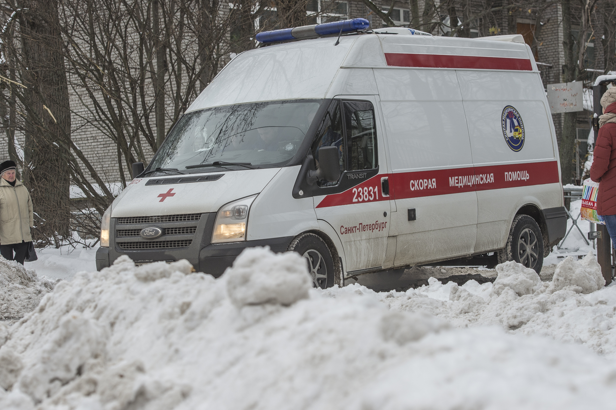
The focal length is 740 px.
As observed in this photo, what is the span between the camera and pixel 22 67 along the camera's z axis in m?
10.5

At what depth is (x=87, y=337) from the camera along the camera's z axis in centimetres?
337

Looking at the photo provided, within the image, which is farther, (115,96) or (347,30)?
(115,96)

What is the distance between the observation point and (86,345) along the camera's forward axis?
3.35 m

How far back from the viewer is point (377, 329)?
2.69 m

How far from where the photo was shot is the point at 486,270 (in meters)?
10.6

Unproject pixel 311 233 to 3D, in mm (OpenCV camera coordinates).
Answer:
(28, 259, 6667)

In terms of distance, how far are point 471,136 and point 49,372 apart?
19.9 feet

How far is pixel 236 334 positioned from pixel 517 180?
6506 mm

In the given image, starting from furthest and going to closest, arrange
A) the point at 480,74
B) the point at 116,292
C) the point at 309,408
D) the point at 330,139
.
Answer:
1. the point at 480,74
2. the point at 330,139
3. the point at 116,292
4. the point at 309,408

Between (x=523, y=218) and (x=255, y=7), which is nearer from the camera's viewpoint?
(x=523, y=218)

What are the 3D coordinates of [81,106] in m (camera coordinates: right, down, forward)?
(-4.57, -1.98, 14.95)

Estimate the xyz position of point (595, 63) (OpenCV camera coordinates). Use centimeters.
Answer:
(1122, -553, 2884)

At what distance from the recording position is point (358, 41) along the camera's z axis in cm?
735

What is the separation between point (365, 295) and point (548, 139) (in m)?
5.74

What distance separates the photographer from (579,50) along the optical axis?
60.2 feet

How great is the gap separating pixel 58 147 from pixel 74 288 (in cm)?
723

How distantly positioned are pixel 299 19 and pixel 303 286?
878cm

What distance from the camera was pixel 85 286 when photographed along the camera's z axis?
13.7 ft

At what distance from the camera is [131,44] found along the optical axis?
34.2 ft

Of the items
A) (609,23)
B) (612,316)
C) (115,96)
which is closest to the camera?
(612,316)

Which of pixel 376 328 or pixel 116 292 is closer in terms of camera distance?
pixel 376 328

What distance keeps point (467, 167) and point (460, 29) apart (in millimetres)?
9744
